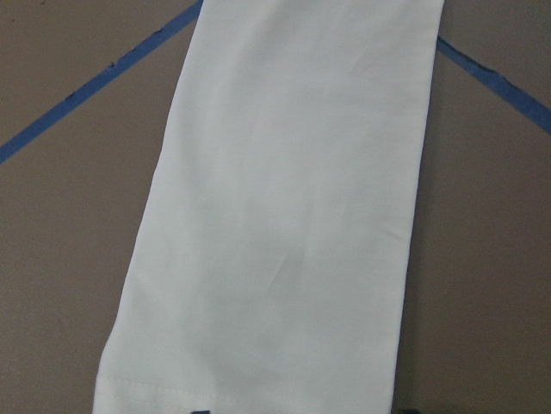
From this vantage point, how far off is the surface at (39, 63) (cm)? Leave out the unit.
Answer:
23.4
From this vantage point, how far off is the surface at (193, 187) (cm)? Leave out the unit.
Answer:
19.2
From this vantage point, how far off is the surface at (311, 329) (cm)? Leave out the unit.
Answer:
16.1
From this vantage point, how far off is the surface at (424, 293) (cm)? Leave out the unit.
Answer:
16.1
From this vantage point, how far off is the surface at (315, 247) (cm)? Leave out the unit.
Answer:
17.3
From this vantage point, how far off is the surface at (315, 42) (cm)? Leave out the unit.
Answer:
21.0
